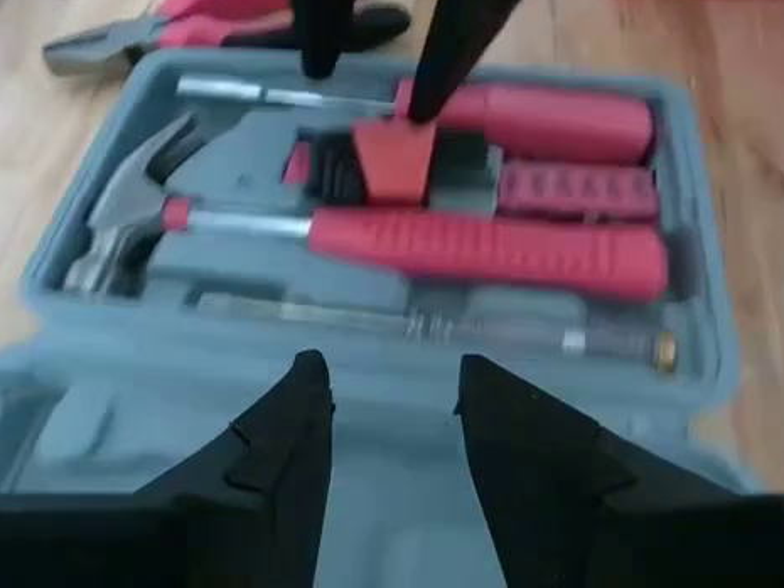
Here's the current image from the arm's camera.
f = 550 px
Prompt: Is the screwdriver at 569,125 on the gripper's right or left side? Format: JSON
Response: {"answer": "right"}

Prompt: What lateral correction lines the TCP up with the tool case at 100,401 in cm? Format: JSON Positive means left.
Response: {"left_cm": 8.7}

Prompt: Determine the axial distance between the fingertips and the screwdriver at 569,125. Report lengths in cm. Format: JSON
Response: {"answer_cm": 9.8}

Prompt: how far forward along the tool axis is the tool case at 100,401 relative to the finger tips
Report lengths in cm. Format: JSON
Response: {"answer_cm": 4.8}

